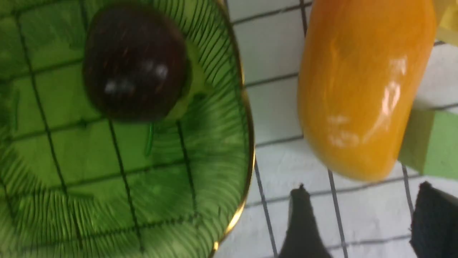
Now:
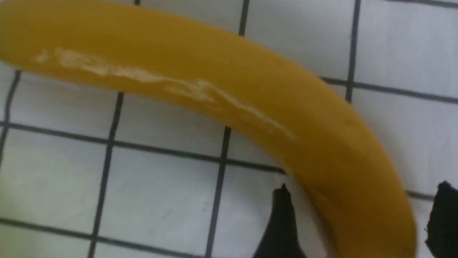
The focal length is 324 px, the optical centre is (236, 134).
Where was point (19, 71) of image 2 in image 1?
out of view
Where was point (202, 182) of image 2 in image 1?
out of view
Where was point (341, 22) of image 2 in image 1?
out of view
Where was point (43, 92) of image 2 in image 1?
out of view
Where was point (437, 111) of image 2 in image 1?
out of view
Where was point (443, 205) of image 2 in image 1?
on the gripper
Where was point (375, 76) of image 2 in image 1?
out of view
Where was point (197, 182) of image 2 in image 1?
out of view
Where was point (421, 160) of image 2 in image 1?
out of view
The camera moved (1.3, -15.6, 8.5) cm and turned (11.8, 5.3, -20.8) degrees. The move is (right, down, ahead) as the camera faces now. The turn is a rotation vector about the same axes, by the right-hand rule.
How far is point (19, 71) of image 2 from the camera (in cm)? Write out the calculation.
Match in image 1: out of view, so can't triangulate
Depth ≈ 16.6 cm
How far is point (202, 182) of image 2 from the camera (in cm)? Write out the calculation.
Match in image 1: out of view, so can't triangulate
Depth ≈ 16.0 cm
